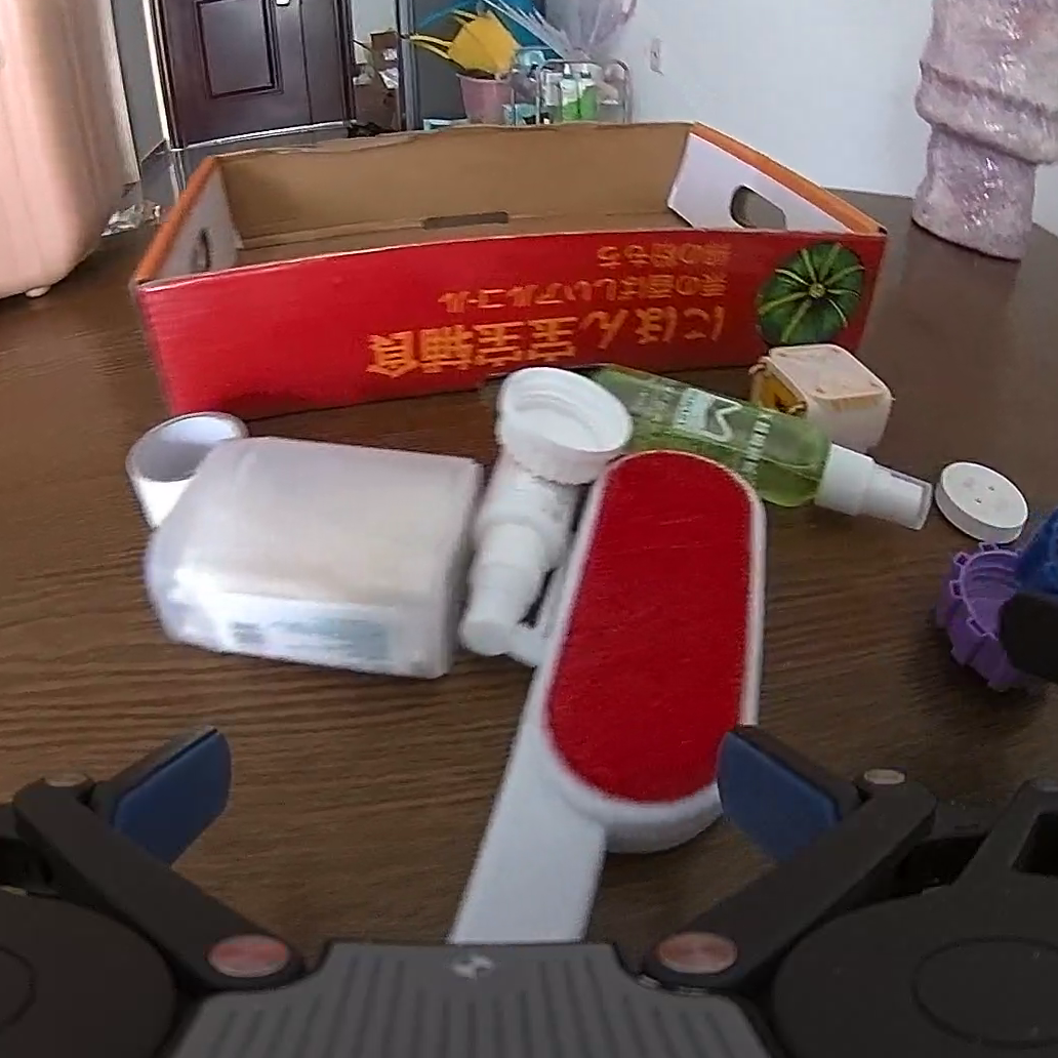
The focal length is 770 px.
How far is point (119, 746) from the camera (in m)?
0.194
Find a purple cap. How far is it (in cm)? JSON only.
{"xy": [980, 580], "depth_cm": 20.8}
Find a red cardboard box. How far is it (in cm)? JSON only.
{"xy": [388, 266], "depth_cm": 27.0}
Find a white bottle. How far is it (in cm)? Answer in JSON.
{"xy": [564, 428], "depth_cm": 22.9}
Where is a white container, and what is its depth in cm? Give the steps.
Location: (314, 553)
Endpoints: (156, 531), (462, 571)
Apparent size = sqrt((462 - 156)^2 + (571 - 531)^2) = 309 px
Real size: about 8.6 cm
Distance = focal length * real size / apparent size = 770 * 8.6 / 309 = 21.4 cm
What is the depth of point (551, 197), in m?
0.479
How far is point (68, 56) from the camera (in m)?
0.366
